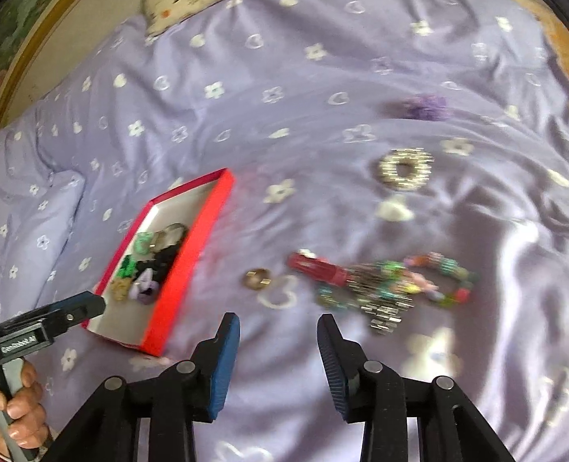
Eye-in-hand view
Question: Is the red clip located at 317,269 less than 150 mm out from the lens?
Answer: nope

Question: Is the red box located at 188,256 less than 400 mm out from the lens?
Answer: yep

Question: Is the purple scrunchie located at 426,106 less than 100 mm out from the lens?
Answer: nope

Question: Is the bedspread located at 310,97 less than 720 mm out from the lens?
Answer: yep

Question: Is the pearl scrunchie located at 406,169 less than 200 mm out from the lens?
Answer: nope

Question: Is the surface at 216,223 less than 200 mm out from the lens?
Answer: nope

